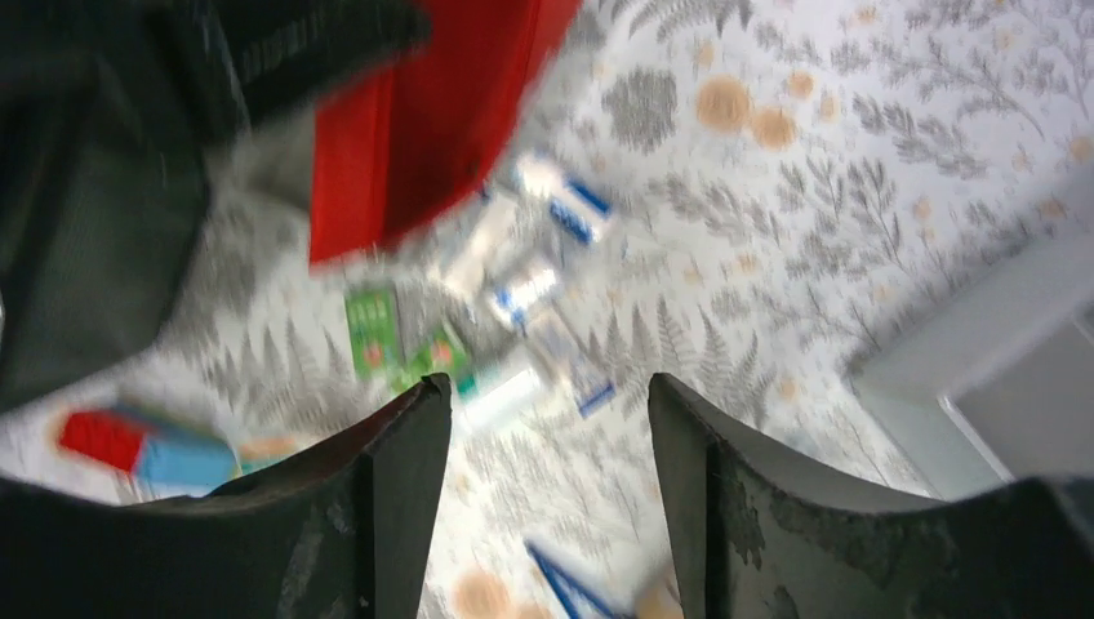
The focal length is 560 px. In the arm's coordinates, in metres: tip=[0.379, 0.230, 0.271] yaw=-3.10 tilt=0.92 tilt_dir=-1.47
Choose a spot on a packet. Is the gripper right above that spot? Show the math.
Packet: pixel (370, 303)
Where the gripper would land: (578, 355)
Gap right in the image ≈ -0.154 m
Gap up in the image ≈ 0.038 m
Image right, in the arm's axes = (cos(yaw), sin(yaw)) = (cos(-3.10), sin(-3.10)) = (-0.999, -0.042)
Image up, in the arm's axes = (-sin(yaw), cos(yaw)) = (0.042, -0.999)
Move = gap right · image right + gap up · image up = -0.154 · (-0.999, -0.042) + 0.038 · (0.042, -0.999) = (0.155, -0.031) m
Target = tip + move = (0.379, 0.230) + (0.155, -0.031) = (0.534, 0.199) m
Distance to move = √(0.155² + (-0.031)²) = 0.158 m
Lined up (within 0.02 m)? 0.158 ≥ 0.02, so no
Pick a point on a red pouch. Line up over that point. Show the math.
Red pouch: pixel (416, 128)
Where the gripper would land: (578, 355)
Gap right in the image ≈ -0.061 m
Gap up in the image ≈ 0.099 m
Image right, in the arm's axes = (cos(yaw), sin(yaw)) = (cos(-3.10), sin(-3.10)) = (-0.999, -0.042)
Image up, in the arm's axes = (-sin(yaw), cos(yaw)) = (0.042, -0.999)
Move = gap right · image right + gap up · image up = -0.061 · (-0.999, -0.042) + 0.099 · (0.042, -0.999) = (0.065, -0.096) m
Target = tip + move = (0.379, 0.230) + (0.065, -0.096) = (0.444, 0.134) m
Distance to move = √(0.065² + (-0.096)²) = 0.116 m
Lined up to begin with (within 0.02 m)? 0.116 ≥ 0.02, so no
